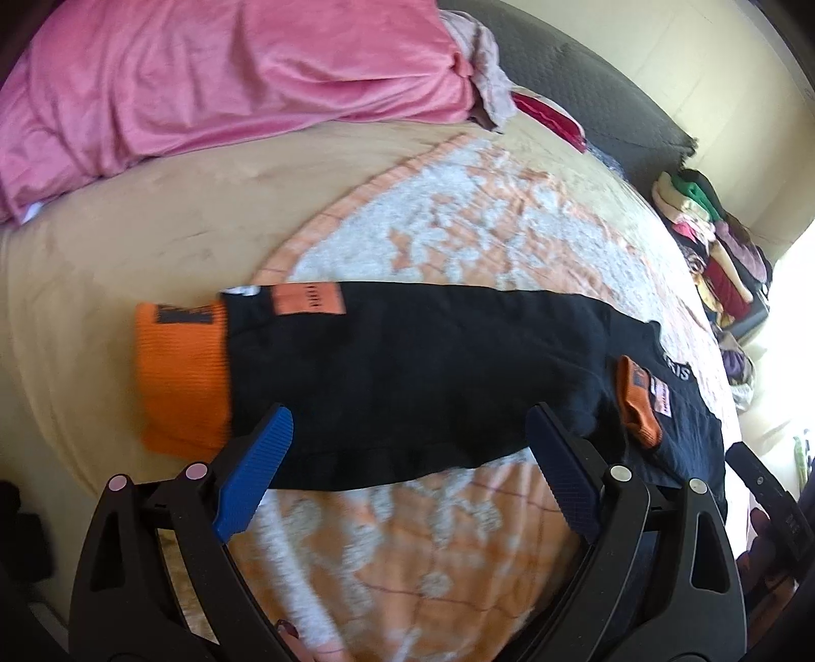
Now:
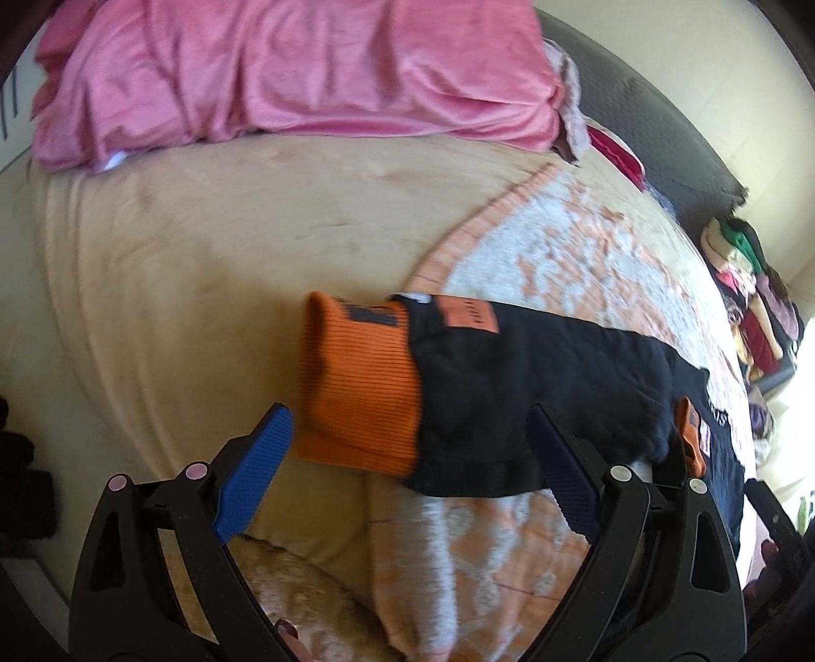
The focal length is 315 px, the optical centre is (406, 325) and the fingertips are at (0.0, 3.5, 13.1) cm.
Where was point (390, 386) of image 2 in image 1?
[199, 380]
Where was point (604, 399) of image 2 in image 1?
[495, 371]
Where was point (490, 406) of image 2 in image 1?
[315, 392]
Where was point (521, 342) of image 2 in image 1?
[374, 320]
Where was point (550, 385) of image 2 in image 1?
[411, 363]
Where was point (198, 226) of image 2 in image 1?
[84, 260]
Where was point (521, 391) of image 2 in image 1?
[361, 373]
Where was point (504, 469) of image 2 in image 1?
[337, 459]
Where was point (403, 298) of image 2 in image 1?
[226, 294]
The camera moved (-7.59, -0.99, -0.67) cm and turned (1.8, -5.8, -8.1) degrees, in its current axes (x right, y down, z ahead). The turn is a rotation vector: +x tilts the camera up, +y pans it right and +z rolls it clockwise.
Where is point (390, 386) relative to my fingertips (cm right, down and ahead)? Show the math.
Same point in image 1: (199, 380)
Lens distortion: too large to triangulate
Estimated depth ~ 13.0 cm
Right of the camera = (x - centre x) * depth / focal length = (390 - 406) * 13.0 / 315 = -0.7 cm
Down from the camera = (y - centre y) * depth / focal length = (386 - 325) * 13.0 / 315 = 2.5 cm
Offset = (right, down, depth) - fingertips = (-0.7, 2.5, 13.0) - (0.0, 3.5, 13.1) = (-0.7, -1.0, -0.1) cm
Would closing now pinch that exact spot? yes
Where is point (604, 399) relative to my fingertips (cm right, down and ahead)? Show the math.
Same point in image 1: (495, 371)
Lens distortion: too large to triangulate
Estimated depth ~ 19.7 cm
Right of the camera ~ 14.8 cm
Down from the camera ~ 5.6 cm
Offset = (right, down, depth) - fingertips = (14.8, 5.6, 19.7) - (0.0, 3.5, 13.1) = (14.8, 2.1, 6.6) cm
Would closing now pinch that exact spot? no
